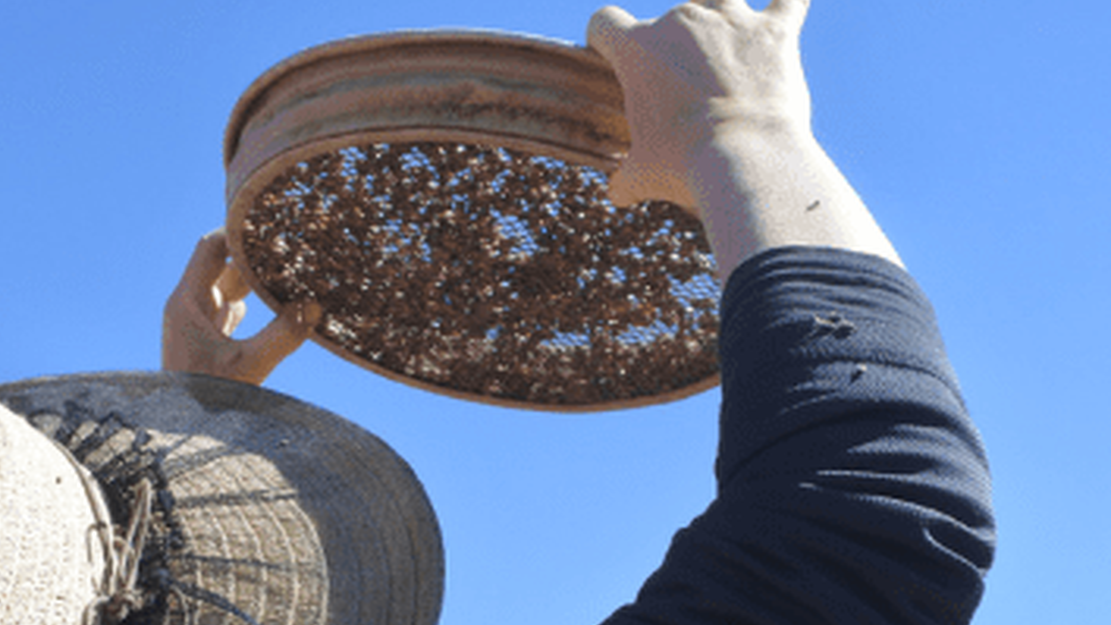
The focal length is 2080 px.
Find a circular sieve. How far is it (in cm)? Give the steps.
Location: (469, 224)
Edge pixels: (236, 105), (713, 343)
Size in the image = √((713 − 236)² + (343 − 105)²) = 533 px
Actual size ≈ 28.8 cm
Distance = focal length × actual size / size in the image = 2080 × 28.8 / 533 = 112.4 cm
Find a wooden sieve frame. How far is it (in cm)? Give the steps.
Location: (425, 111)
Edge pixels: (224, 130), (632, 136)
Size in the image = √((632 − 224)² + (136 − 130)²) = 408 px
Actual size ≈ 18.6 cm
Distance = focal length × actual size / size in the image = 2080 × 18.6 / 408 = 94.8 cm
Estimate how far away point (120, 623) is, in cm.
75.7
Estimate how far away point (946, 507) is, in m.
0.629
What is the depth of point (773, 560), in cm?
61.7
